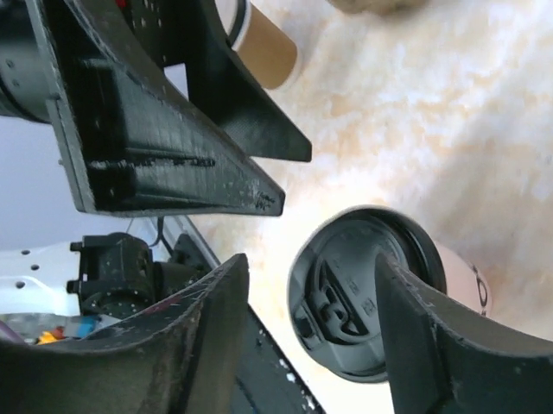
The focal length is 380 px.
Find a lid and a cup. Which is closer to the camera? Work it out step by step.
Lid: pixel (333, 301), depth ≈ 18.6 cm
Cup: pixel (266, 49), depth ≈ 41.9 cm
Compare the depths: 18.6 < 41.9
Closer: lid
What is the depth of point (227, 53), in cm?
20.6
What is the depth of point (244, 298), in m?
0.137
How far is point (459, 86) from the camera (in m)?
0.302
